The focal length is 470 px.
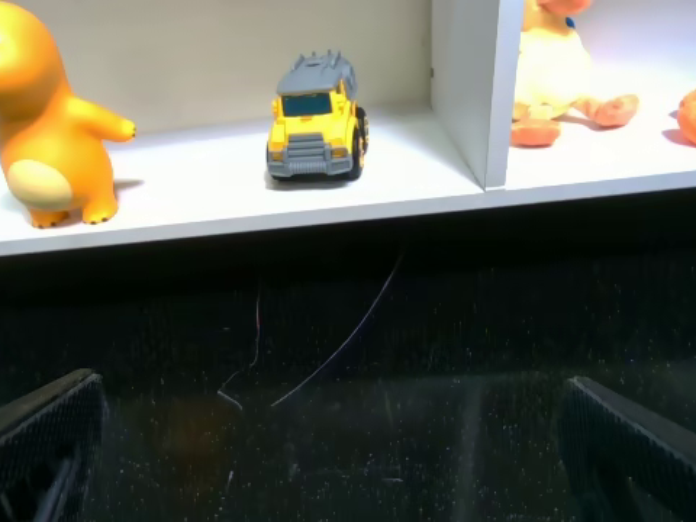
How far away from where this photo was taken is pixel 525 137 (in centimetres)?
33.2

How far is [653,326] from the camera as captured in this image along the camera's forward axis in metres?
0.33

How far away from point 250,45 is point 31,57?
0.22 m

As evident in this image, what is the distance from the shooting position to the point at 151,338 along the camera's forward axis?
1.157 feet

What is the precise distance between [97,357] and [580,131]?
15.37 inches

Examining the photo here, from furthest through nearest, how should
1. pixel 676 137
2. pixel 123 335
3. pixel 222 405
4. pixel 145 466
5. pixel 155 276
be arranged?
pixel 155 276 → pixel 123 335 → pixel 676 137 → pixel 222 405 → pixel 145 466

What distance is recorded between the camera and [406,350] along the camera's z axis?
32.7cm

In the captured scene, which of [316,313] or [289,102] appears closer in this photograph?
[289,102]

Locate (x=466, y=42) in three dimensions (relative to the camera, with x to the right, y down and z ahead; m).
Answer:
(0.077, -0.144, 0.319)

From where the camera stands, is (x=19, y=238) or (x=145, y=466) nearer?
(x=145, y=466)

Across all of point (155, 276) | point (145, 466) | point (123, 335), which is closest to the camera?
point (145, 466)

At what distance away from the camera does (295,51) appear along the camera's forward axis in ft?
1.41

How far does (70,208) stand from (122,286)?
0.432ft

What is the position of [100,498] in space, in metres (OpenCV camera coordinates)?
(-0.136, 0.131, 0.244)

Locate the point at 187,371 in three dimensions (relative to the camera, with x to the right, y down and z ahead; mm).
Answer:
(-113, 78, 320)

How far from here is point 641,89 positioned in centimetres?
41.9

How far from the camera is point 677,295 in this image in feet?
1.17

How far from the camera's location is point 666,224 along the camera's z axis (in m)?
0.44

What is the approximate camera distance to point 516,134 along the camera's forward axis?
1.091 feet

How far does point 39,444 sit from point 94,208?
0.27m

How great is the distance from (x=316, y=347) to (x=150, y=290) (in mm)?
174

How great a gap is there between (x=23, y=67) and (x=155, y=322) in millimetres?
203

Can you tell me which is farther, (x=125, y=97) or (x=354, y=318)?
(x=125, y=97)
